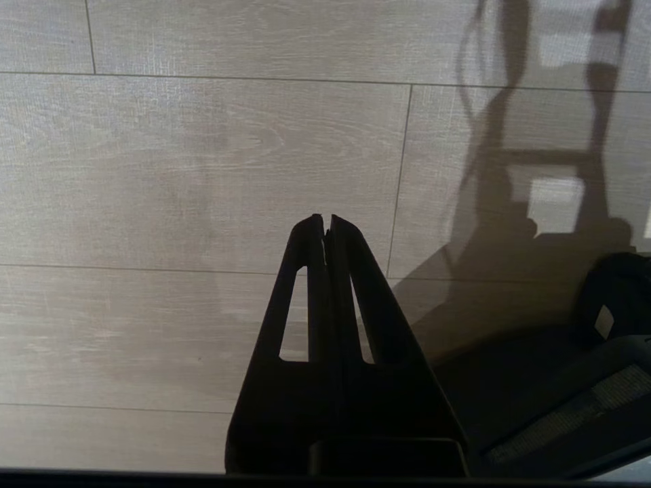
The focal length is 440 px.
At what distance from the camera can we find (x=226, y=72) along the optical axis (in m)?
0.391

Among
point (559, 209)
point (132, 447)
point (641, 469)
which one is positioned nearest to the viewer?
point (641, 469)

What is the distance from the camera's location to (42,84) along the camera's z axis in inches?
15.07

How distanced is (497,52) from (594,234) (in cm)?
21.4

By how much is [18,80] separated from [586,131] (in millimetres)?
529

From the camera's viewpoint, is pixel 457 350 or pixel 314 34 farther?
pixel 457 350

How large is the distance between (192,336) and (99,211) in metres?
0.172

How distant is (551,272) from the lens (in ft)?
1.607

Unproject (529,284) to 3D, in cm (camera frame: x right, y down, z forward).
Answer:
(21.8, 4.3, 49.4)

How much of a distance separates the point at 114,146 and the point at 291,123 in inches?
6.79

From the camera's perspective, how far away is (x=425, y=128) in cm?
42.3

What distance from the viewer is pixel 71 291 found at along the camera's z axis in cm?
46.7

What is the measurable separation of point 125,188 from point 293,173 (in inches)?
6.63

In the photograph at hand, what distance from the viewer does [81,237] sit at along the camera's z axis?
0.443m

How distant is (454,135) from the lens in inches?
16.80

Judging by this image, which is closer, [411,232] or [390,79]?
[390,79]

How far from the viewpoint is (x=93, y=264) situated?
0.455 m

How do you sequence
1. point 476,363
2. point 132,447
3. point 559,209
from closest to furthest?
1. point 559,209
2. point 476,363
3. point 132,447

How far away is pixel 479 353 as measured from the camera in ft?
1.698

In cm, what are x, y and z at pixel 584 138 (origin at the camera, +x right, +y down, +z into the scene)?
(24.1, -9.9, 43.6)

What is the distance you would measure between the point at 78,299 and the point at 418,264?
37.6 centimetres

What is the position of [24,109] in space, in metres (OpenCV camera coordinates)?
(-0.283, -0.127, 0.390)
